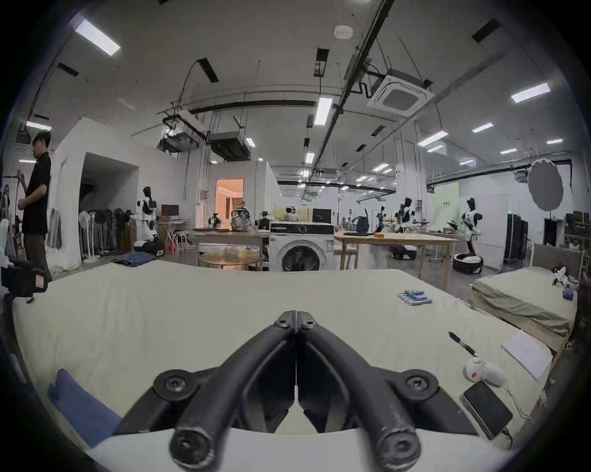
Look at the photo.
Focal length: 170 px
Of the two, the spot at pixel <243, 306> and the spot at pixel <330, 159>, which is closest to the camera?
the spot at pixel <243, 306>
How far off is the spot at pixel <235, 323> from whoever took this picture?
~0.48 m
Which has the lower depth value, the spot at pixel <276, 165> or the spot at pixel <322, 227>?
the spot at pixel <322, 227>
